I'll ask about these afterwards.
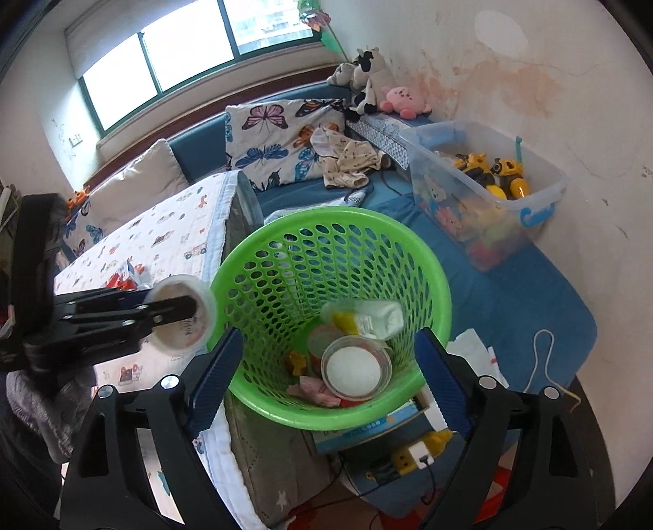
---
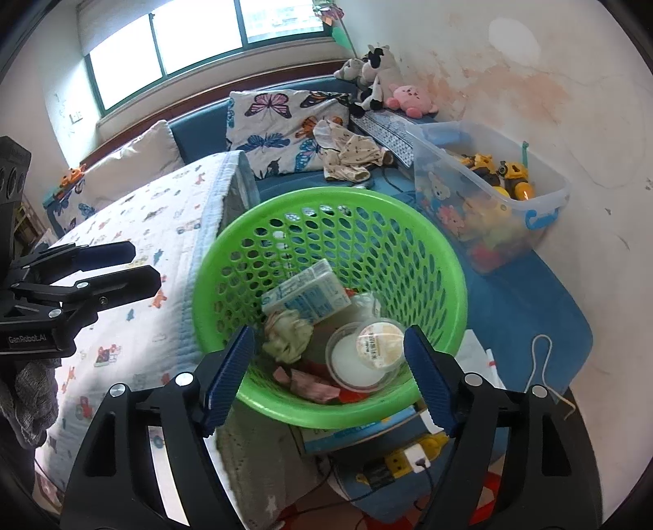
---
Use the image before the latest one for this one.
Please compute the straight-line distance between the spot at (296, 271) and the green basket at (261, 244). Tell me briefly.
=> roughly 0.084 m
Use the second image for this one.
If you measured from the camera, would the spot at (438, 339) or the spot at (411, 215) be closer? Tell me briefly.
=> Should be the spot at (438, 339).
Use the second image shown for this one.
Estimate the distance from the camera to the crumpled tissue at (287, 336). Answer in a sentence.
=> It's about 0.305 m away.
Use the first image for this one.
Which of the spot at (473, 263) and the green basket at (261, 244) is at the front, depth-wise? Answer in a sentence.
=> It's the green basket at (261, 244).
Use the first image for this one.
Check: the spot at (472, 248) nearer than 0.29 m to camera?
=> Nope.
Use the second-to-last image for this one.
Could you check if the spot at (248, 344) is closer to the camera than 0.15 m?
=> Nope.
